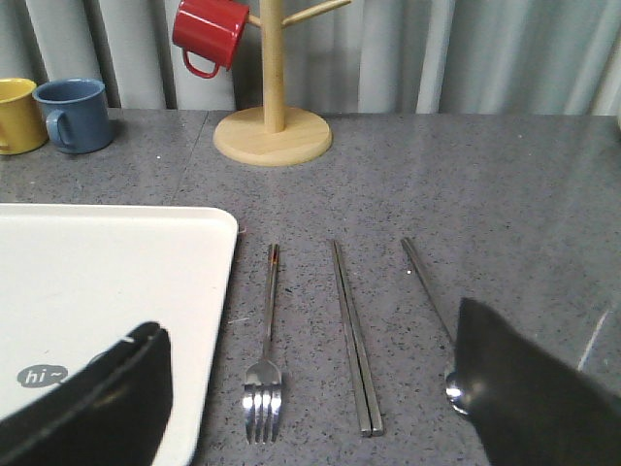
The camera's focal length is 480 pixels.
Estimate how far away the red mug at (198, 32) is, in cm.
50.1
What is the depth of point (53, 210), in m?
0.456
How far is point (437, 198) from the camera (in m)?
0.504
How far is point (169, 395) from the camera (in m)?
0.114
